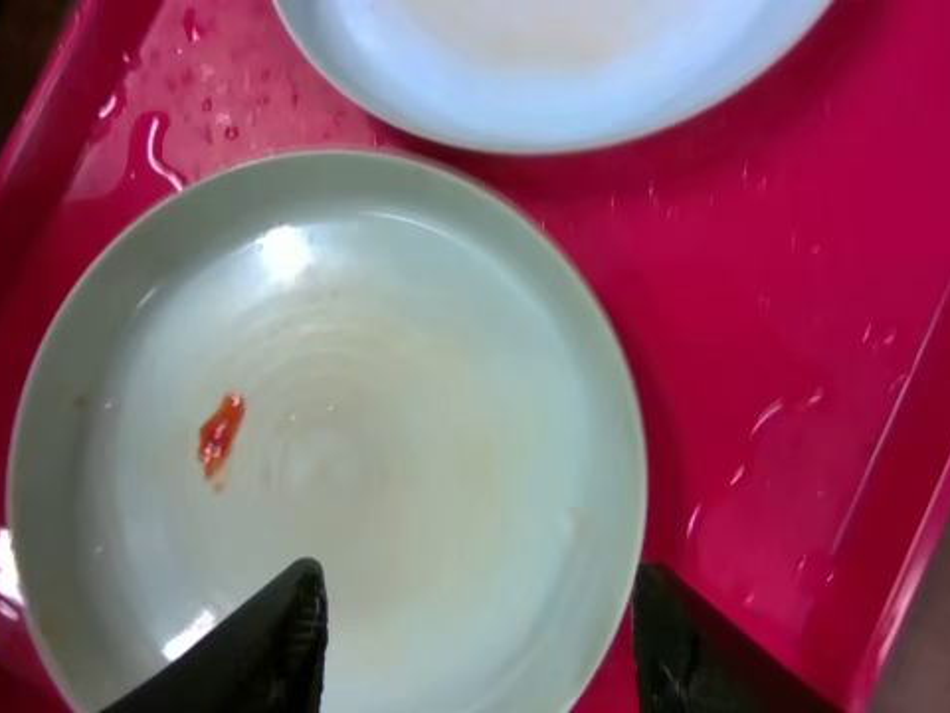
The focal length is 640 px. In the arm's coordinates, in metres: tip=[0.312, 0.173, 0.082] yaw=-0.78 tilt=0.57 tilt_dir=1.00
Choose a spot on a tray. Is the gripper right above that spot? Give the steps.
Tray: pixel (881, 236)
Where the gripper would land: (522, 520)
Gap right in the image ≈ 0.102 m
Gap up in the image ≈ 0.079 m
Image right, in the arm's axes = (cos(yaw), sin(yaw)) = (cos(-0.78), sin(-0.78)) = (0.711, -0.703)
Image up, in the arm's axes = (-sin(yaw), cos(yaw)) = (0.703, 0.711)
Move = gap right × image right + gap up × image up = 0.102 × (0.711, -0.703) + 0.079 × (0.703, 0.711) = (0.128, -0.016) m
Goal = tip + move = (0.312, 0.173) + (0.128, -0.016) = (0.440, 0.157) m
Distance to move = √(0.128² + (-0.016)²) = 0.129 m
Lined up (within 0.02 m)? 0.129 ≥ 0.02, so no
